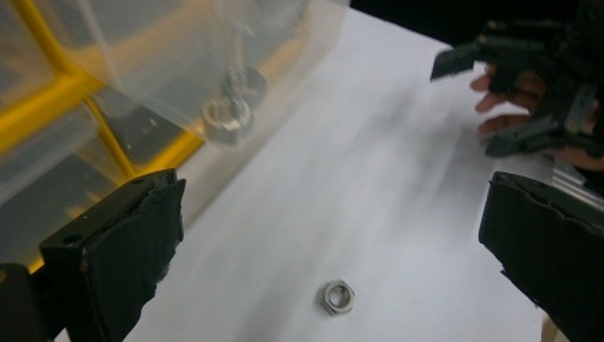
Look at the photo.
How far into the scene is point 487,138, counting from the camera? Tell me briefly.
The distance from the camera to point 487,138 is 13.3 inches.
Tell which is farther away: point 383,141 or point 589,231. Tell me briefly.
Between point 383,141 and point 589,231, the one lying at greater depth is point 383,141.
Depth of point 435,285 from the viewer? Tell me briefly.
Point 435,285 is at a depth of 9.4 inches.
